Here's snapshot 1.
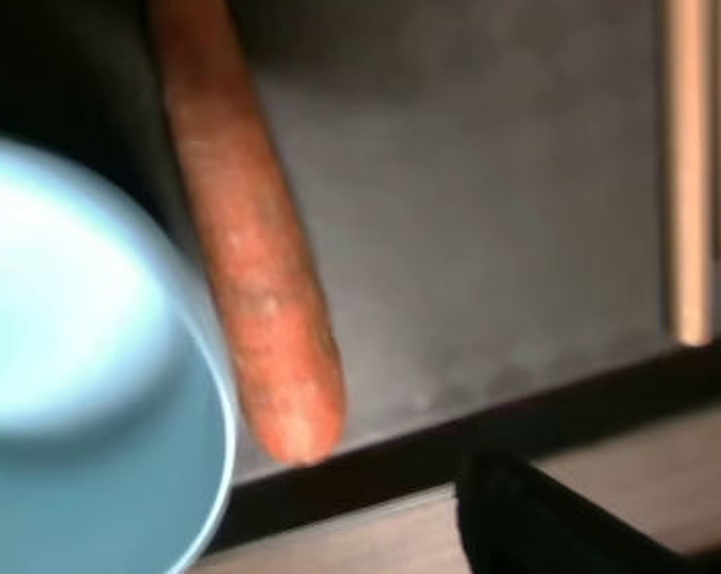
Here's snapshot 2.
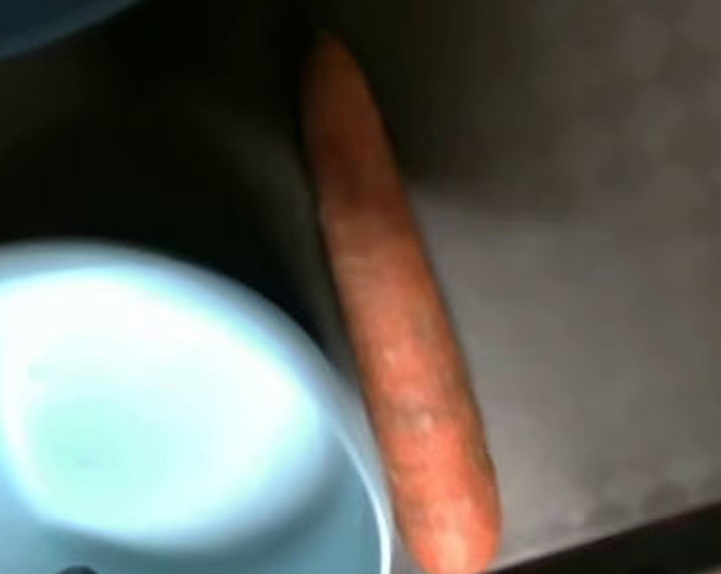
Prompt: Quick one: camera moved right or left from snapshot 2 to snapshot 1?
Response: Right

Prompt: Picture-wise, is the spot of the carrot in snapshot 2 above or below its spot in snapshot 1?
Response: Below

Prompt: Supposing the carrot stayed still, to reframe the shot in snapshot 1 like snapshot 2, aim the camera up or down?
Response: Up

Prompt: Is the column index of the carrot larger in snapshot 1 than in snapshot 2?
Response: No

